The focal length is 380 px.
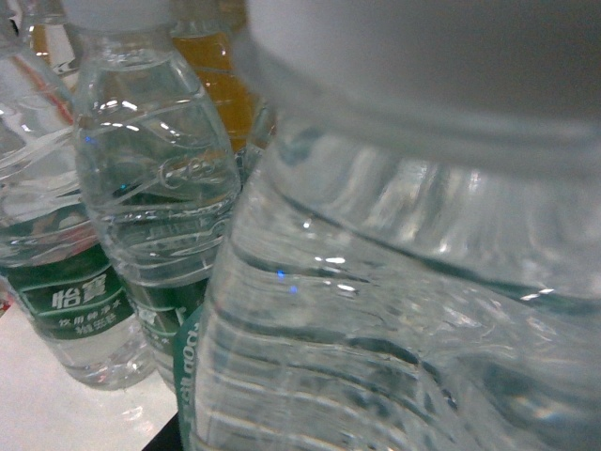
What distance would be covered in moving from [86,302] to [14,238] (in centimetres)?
4.5

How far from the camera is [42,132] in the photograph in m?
0.137

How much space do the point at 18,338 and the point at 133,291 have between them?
0.588 ft

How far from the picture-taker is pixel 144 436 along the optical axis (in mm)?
221

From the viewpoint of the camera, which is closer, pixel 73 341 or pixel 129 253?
pixel 129 253

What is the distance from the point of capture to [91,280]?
184mm

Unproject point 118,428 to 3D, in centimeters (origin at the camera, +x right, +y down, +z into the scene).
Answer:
(-11.4, 11.7, 22.4)

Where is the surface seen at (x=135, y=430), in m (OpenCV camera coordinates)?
(-0.104, 0.117, 0.223)

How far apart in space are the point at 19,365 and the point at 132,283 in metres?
0.170

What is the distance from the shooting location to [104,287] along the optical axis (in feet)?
0.625

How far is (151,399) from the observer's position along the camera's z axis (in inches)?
9.37

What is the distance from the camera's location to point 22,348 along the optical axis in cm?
26.6

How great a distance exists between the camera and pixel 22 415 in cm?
23.0

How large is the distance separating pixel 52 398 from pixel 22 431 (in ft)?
0.069

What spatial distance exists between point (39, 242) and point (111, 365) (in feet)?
0.343

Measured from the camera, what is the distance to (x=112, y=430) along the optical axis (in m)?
0.223

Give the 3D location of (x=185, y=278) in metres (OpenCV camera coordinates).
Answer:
(-0.052, 0.018, 0.158)

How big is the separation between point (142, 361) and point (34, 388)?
0.074m

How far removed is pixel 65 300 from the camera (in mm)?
182
